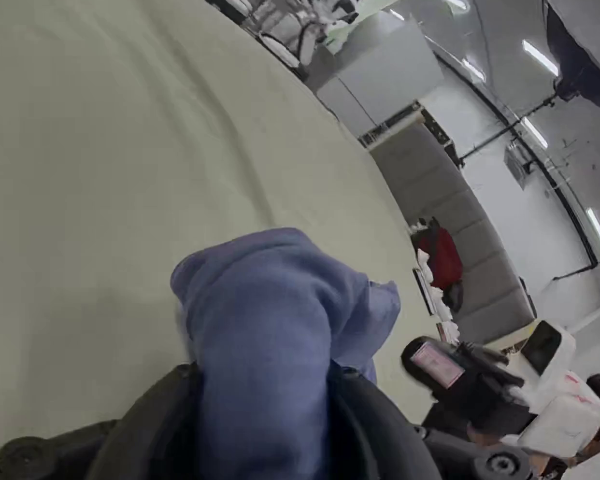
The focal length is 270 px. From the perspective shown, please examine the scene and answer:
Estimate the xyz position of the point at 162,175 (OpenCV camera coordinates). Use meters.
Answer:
(-0.097, -0.047, 0.176)

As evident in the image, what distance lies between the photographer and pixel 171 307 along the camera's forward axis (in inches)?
5.40

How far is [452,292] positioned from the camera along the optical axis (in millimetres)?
1008

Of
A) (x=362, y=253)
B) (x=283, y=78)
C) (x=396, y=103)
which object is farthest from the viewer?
(x=396, y=103)

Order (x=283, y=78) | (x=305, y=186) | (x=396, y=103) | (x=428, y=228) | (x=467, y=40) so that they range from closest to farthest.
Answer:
(x=305, y=186), (x=283, y=78), (x=428, y=228), (x=396, y=103), (x=467, y=40)

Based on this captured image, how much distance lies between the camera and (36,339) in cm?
7.1

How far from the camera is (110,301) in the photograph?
0.11m

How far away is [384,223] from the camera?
756 millimetres

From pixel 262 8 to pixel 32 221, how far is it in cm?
439.2

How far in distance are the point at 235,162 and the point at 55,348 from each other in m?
0.23

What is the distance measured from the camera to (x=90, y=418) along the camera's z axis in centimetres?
7.4

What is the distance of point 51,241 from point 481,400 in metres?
0.30

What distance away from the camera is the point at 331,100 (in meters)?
3.14

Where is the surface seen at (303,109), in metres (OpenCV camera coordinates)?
(0.016, -0.346, 0.678)

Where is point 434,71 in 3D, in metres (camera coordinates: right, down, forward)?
(1.769, -2.112, 2.831)

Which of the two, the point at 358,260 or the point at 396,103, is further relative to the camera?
the point at 396,103

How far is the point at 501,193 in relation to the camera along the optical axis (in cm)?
515.8

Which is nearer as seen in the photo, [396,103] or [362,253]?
[362,253]

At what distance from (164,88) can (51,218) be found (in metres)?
0.19

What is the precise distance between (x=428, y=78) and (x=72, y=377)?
13.015 feet

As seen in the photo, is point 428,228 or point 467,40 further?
point 467,40

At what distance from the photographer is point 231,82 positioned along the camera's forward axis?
373mm

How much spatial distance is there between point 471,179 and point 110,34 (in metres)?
6.98
